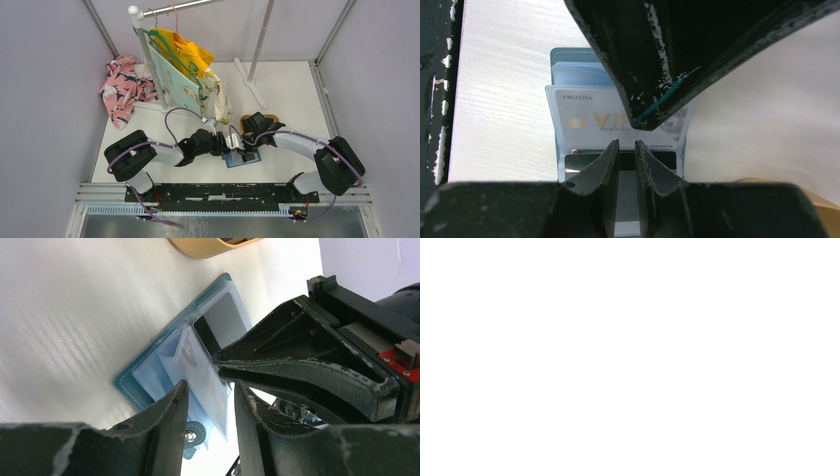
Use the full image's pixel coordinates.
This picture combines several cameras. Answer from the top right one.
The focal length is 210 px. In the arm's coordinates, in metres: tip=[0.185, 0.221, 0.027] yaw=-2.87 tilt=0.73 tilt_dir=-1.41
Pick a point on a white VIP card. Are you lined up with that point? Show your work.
White VIP card: pixel (578, 121)
Going straight down, the gripper lands at: (626, 143)
Offset right in the picture ≈ -0.032 m
Offset up in the picture ≈ 0.017 m
Picture right, in the arm's axes = (cos(yaw), sin(yaw)) = (cos(-2.87), sin(-2.87)) = (-0.963, -0.268)
Picture up, in the arm's axes = (-sin(yaw), cos(yaw)) = (0.268, -0.963)
Move = offset right * picture right + offset up * picture up = -0.032 * (-0.963, -0.268) + 0.017 * (0.268, -0.963) = (0.035, -0.008) m
Target = tip + move = (0.185, 0.221) + (0.035, -0.008) = (0.220, 0.213) m
Distance to move = sqrt(0.035^2 + (-0.008)^2) = 0.036 m
Lined up (within 0.02 m)? 0.036 >= 0.02, so no
